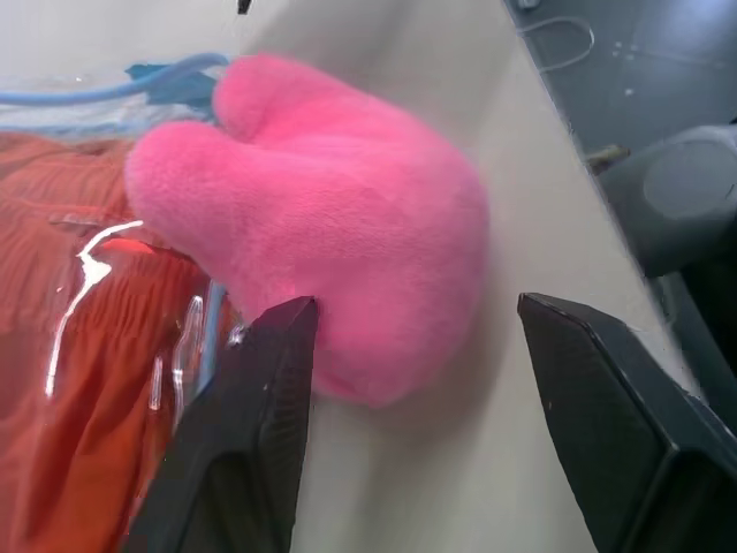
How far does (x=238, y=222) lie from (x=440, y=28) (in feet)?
0.68

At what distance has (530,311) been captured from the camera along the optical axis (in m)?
0.09

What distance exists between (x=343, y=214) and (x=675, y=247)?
336mm

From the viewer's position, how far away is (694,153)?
326 mm

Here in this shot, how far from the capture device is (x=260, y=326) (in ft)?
0.25

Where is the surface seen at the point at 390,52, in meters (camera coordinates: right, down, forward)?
(0.012, -0.125, 0.248)

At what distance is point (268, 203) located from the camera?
0.344ft

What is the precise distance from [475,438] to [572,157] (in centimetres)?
13.1

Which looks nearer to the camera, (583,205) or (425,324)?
(425,324)

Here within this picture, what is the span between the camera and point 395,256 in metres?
0.10

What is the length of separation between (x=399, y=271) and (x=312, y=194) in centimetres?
2.6

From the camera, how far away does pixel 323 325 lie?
105mm

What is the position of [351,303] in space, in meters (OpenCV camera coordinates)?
(-0.004, 0.006, 0.103)

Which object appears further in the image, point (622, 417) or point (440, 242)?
point (440, 242)

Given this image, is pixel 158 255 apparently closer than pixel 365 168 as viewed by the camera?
No

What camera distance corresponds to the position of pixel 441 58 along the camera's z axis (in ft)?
0.79

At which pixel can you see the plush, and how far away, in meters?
[335,220], 0.101 meters

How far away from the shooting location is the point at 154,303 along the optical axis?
0.14 metres
